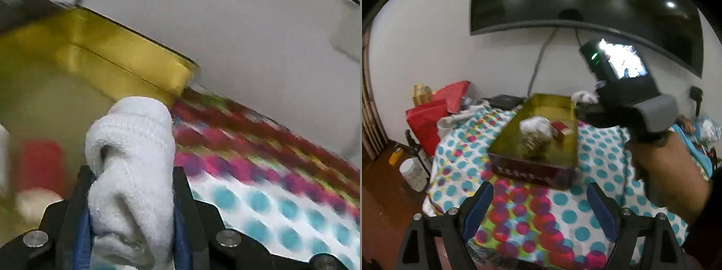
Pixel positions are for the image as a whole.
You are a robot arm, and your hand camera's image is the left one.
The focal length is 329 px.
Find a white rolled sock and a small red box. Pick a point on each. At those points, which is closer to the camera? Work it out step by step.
White rolled sock: pixel (133, 173), depth ≈ 10.1 cm
Small red box: pixel (39, 162), depth ≈ 20.6 cm
Compare the depths: 10.1 < 20.6
Closer: white rolled sock
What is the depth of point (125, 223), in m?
0.10
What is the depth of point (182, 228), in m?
0.09
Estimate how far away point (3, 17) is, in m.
0.37
